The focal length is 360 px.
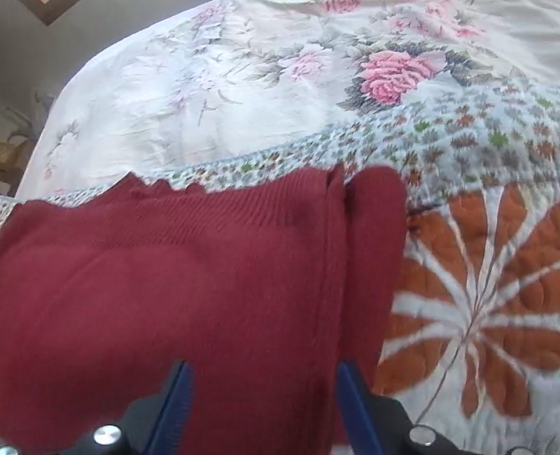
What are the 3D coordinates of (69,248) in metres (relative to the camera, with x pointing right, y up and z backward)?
(-0.220, -0.015, -0.326)

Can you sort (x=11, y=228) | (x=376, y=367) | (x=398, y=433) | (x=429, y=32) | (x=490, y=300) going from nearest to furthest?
(x=398, y=433) → (x=376, y=367) → (x=490, y=300) → (x=11, y=228) → (x=429, y=32)

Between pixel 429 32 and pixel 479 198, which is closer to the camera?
pixel 479 198

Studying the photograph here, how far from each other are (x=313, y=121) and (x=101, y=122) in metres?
0.675

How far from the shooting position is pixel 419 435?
0.069 meters

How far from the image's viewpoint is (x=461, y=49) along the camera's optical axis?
1.511 feet

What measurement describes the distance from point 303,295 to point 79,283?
0.660 ft

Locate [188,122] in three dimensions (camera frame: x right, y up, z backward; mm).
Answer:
(-180, 214, -679)

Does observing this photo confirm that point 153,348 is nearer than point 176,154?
Yes

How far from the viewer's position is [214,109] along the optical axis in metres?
0.659

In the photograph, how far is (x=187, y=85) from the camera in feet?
2.503

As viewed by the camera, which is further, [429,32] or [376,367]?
[429,32]

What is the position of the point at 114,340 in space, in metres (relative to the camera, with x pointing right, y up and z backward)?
(-0.105, -0.069, -0.199)

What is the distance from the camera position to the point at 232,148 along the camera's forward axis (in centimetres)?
57.7

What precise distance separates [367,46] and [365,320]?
1.870 feet

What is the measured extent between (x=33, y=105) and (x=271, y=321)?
2.724 meters

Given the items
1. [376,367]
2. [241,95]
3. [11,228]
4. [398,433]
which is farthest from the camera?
[241,95]

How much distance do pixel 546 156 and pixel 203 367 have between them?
250mm

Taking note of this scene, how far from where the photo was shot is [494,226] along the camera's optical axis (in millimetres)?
188

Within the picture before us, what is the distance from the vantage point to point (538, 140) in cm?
19.0

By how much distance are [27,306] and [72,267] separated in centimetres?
5.8

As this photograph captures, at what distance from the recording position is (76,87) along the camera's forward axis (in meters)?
1.108

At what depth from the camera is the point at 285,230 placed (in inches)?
8.84
